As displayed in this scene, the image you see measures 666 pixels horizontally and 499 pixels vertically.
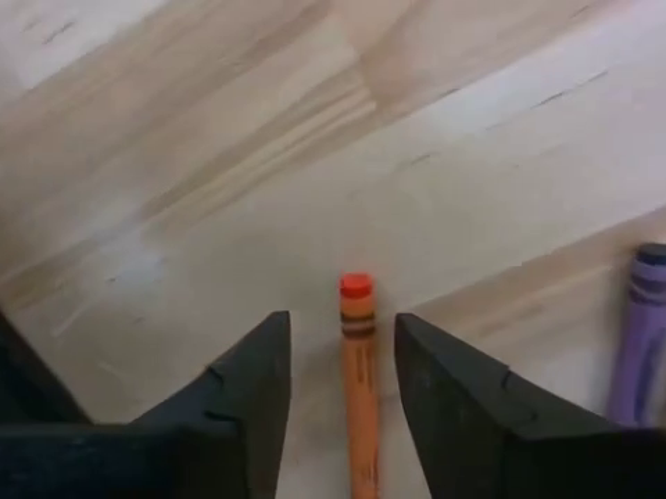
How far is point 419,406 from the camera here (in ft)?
0.293

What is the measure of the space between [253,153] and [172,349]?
5.9cm

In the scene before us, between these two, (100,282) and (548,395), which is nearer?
(548,395)

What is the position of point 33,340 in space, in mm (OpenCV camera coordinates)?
(-84, 25, 119)

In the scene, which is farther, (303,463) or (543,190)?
(303,463)

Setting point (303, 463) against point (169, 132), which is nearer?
point (169, 132)

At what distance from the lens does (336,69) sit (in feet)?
0.310

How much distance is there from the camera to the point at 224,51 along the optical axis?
93 mm

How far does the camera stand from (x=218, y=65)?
94mm

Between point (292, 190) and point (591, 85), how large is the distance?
0.219 ft

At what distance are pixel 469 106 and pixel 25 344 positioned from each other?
130 millimetres

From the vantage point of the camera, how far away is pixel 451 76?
95 mm

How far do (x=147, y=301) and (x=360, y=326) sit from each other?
0.056 meters

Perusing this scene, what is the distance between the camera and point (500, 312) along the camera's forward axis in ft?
0.382

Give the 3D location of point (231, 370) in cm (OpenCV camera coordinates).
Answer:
(-1.7, 2.0, 7.2)

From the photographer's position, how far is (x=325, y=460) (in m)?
0.136

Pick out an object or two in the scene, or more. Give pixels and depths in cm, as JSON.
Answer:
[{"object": "purple crayon", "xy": [644, 329], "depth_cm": 10.8}, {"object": "orange crayon", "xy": [357, 377], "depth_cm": 11.5}]

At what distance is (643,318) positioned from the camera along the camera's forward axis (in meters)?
0.107
